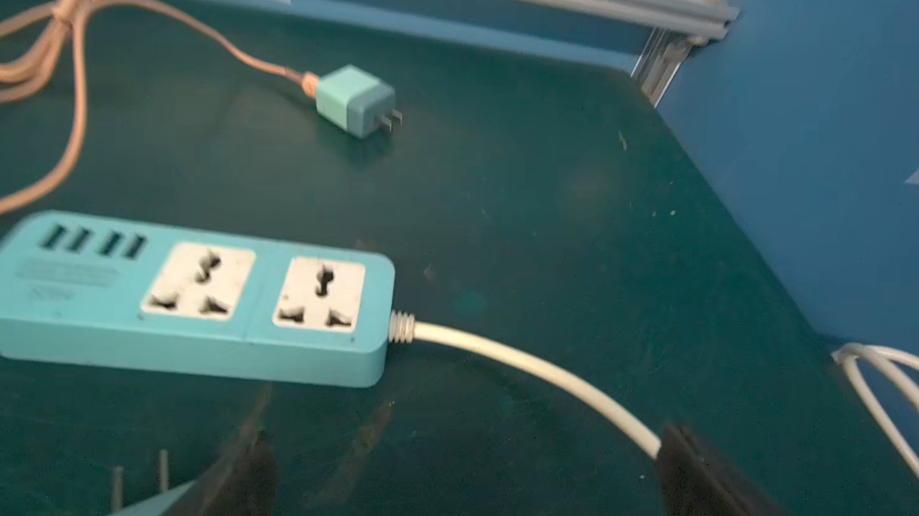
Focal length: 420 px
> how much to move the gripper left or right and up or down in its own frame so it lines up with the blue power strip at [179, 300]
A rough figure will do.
Left 118mm and down 20mm.
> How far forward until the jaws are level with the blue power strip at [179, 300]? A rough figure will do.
80mm.
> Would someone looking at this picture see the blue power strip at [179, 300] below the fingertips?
No.
